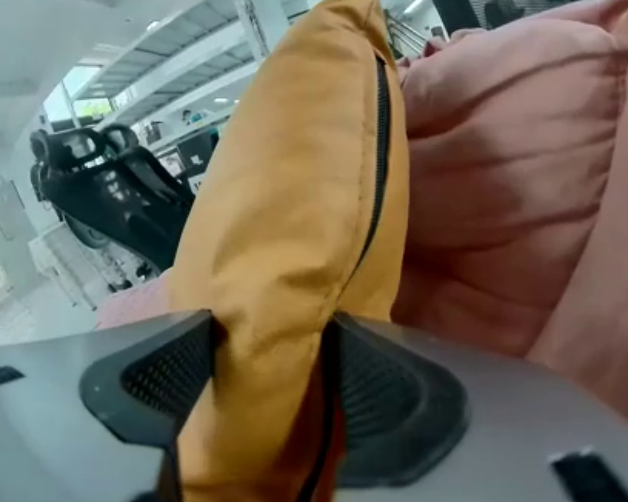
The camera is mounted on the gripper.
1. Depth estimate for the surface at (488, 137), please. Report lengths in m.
0.149 meters
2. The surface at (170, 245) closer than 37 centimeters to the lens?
No
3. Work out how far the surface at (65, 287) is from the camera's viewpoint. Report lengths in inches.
60.6 inches
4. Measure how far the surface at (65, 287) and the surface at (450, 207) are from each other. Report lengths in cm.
285.6 centimeters
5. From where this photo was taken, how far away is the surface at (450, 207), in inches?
7.7 inches
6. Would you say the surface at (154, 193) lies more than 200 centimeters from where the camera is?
No
